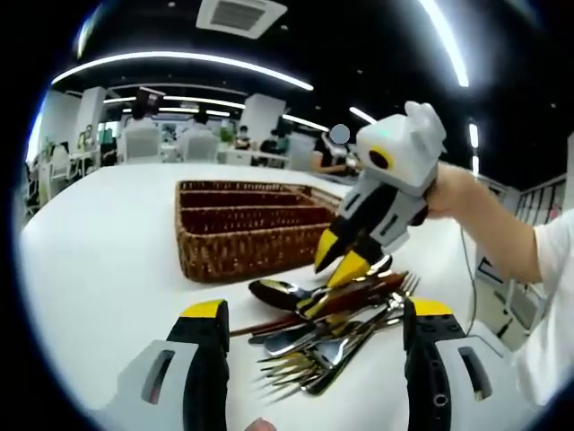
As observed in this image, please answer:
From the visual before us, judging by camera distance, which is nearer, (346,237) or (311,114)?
(346,237)

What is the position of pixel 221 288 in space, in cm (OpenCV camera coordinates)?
(-8.8, 7.0, 17.2)

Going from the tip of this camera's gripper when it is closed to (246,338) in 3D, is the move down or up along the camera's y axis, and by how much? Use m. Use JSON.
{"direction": "down", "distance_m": 0.044}

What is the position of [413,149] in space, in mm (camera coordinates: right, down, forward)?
(89, -59, 132)

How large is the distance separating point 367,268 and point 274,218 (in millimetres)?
180

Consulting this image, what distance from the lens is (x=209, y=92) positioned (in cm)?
304.0

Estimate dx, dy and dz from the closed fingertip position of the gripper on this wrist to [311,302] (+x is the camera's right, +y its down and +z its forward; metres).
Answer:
(0.007, 0.023, 0.037)

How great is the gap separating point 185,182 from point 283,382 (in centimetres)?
36.0

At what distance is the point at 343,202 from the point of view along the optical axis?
0.216m

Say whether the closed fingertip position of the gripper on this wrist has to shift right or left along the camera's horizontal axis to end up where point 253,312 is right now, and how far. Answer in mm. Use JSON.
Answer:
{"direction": "left", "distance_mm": 47}

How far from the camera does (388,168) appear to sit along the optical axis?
0.512 ft

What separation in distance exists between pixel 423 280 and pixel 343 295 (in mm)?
182

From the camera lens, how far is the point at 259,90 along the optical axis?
3.249m

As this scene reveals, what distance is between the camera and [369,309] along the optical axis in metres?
0.187

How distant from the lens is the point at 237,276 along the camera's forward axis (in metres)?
0.198

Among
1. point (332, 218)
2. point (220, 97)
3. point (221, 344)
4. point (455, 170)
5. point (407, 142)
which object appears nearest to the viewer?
point (221, 344)

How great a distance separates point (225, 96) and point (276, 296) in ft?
14.721

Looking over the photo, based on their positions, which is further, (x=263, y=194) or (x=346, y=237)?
(x=263, y=194)

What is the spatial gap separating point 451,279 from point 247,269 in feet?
1.175

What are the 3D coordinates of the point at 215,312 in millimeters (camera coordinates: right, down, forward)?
(-48, 49, 84)

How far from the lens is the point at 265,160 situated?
280.4 cm

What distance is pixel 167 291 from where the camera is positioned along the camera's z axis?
0.459 ft

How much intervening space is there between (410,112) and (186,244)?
240mm

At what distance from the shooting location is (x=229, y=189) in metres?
0.369

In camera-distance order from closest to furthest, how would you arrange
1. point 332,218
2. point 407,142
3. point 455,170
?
point 407,142 → point 455,170 → point 332,218

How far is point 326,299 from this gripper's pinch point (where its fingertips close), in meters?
0.053

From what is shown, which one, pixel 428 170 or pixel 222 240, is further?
pixel 222 240
